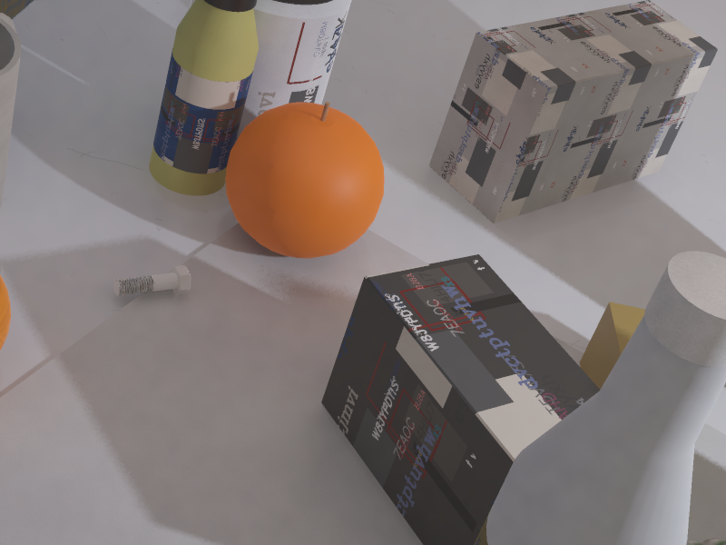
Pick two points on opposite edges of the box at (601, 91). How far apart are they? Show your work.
Physical size ~ 18.2 cm
Edge pixels: (436, 143), (714, 56)
Size in the image = sqrt((714 - 436)**2 + (143 - 56)**2) = 291 px
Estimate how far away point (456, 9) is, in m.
1.00
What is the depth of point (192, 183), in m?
0.74
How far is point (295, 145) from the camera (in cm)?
67.6
